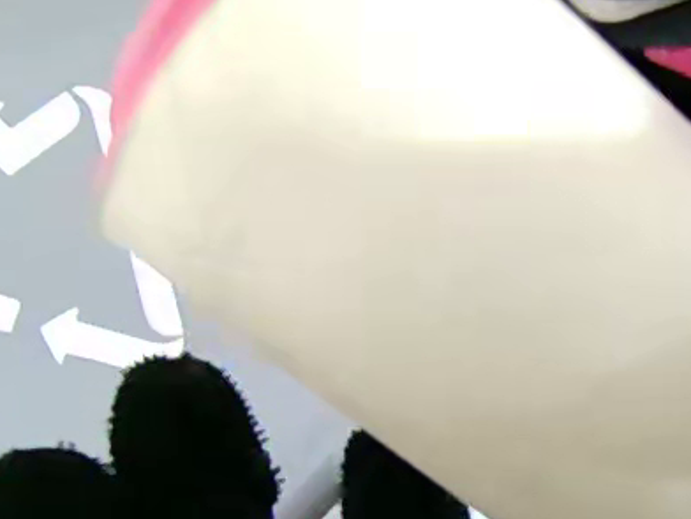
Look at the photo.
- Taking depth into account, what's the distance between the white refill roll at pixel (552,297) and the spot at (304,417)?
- Roughly 7.9 inches in a straight line.
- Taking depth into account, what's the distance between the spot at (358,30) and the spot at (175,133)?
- Roughly 0.7 inches in a straight line.
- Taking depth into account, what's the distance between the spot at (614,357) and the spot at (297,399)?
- Roughly 7.9 inches in a straight line.
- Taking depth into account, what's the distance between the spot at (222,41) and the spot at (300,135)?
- Roughly 0.4 inches in a straight line.
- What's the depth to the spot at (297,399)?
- Close to 11.0 inches.
